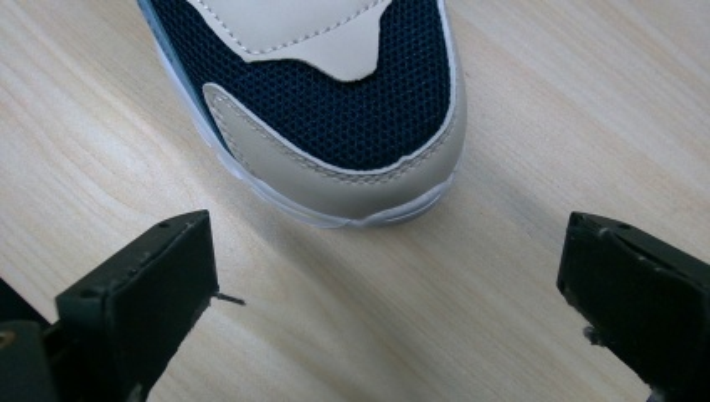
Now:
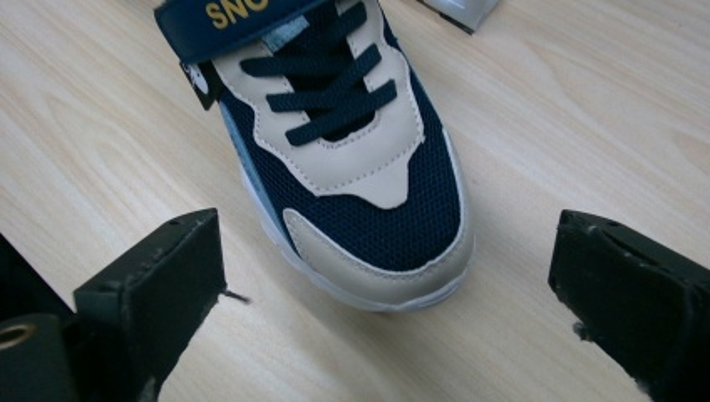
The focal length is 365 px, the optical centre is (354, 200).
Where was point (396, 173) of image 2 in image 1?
[361, 31]
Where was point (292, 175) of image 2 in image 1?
[211, 30]
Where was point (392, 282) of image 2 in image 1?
[351, 185]
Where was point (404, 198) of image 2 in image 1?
[372, 67]
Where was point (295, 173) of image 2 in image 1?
[215, 27]
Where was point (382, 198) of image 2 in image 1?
[340, 66]
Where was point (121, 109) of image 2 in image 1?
out of view
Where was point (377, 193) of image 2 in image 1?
[333, 58]
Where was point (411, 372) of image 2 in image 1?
[377, 303]
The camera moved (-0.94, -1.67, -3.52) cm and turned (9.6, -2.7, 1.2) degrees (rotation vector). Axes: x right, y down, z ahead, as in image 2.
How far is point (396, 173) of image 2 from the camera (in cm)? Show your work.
In image 1: (361, 31)
Lens distortion: small
Corrected for the turn = (361, 31) rotated by (-9.6, 2.7, -1.2) degrees = (375, 100)
Parallax in y = 100 - 173 = -73 px
Pixels from centre = 100 - 200 = -100 px
Depth = (focal length * move down - pixels from centre * move ahead) / parallax = (365 * (-1.67) - (-100) * (-3.52)) / (-73) = (-609.55 - 352) / (-73) = -961.55 / (-73) = 13.2 cm
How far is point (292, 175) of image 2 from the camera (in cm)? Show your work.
In image 1: (211, 30)
Lens distortion: small
Corrected for the turn = (211, 30) rotated by (-9.6, 2.7, -1.2) degrees = (236, 104)
Parallax in y = 104 - 175 = -71 px
Pixels from centre = 104 - 200 = -96 px
Depth = (focal length * move down - pixels from centre * move ahead) / parallax = (365 * (-1.67) - (-96) * (-3.52)) / (-71) = (-609.55 - 337.92) / (-71) = -947.47 / (-71) = 13.3 cm
